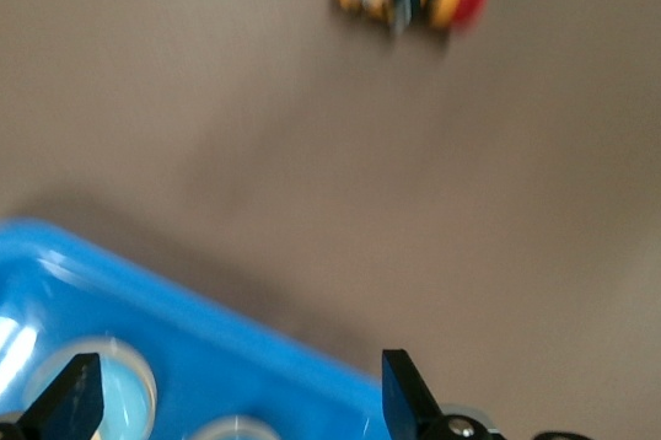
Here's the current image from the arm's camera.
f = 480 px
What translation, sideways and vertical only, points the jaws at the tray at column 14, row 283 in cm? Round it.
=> 12 centimeters to the left, 0 centimeters up
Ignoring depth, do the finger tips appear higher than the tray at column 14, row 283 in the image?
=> no
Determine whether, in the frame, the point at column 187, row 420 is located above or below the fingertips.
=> below
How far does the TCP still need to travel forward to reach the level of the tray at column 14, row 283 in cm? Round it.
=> around 7 centimeters
